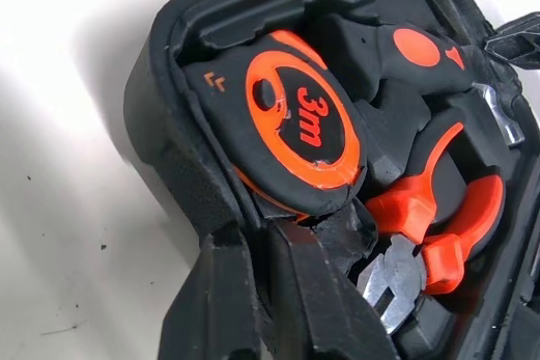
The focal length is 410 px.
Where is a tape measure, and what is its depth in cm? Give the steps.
Position in the image: (285, 122)
Edge pixels: (241, 45), (335, 210)
Span in pixels = sqrt((335 - 241)**2 + (210 - 45)**2) = 190 px
Physical span ~ 5.3 cm
Depth = focal length * physical span / span in pixels = 410 * 5.3 / 190 = 11.4 cm
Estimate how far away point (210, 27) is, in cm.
11.3
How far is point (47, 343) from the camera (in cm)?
9.9
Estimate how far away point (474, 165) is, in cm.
17.9
